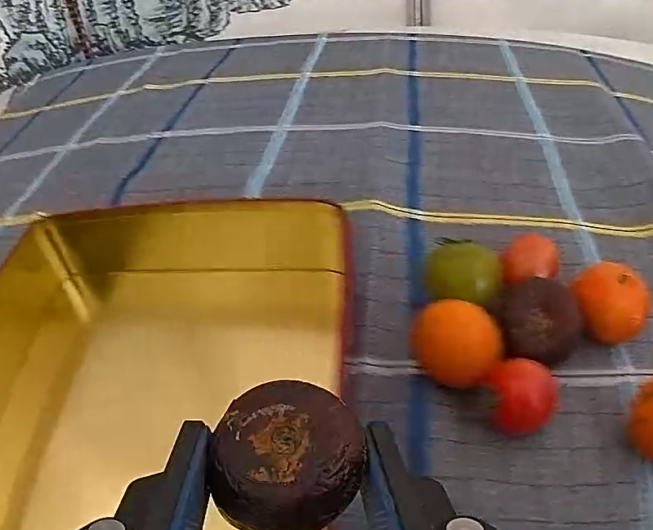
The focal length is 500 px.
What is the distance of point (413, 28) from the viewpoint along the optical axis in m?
0.55

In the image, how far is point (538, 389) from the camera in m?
0.18

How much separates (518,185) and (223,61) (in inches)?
14.18

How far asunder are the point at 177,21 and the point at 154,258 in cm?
53.6

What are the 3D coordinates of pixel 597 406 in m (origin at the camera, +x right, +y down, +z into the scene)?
(0.121, 0.060, 0.194)

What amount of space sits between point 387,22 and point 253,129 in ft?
1.37

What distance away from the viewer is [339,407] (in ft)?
0.35

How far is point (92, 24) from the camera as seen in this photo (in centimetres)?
62.4

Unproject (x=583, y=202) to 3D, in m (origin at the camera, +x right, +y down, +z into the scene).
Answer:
(0.167, -0.043, 0.296)

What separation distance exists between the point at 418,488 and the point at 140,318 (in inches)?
7.81

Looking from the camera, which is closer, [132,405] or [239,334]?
[132,405]

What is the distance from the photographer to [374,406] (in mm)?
205

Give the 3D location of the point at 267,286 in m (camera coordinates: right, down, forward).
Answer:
(-0.030, 0.011, 0.260)

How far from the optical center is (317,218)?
0.777 ft

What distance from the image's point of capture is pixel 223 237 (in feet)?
0.83

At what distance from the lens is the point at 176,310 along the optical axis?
0.826 ft

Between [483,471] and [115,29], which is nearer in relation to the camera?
[483,471]

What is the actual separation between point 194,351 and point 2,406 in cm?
10.6

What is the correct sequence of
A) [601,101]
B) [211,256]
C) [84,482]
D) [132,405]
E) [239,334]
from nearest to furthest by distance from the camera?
[84,482] → [132,405] → [239,334] → [211,256] → [601,101]

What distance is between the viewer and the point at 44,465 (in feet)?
0.62

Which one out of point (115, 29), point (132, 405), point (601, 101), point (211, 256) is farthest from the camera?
point (115, 29)

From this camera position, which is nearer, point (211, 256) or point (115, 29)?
point (211, 256)

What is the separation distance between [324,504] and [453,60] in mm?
479
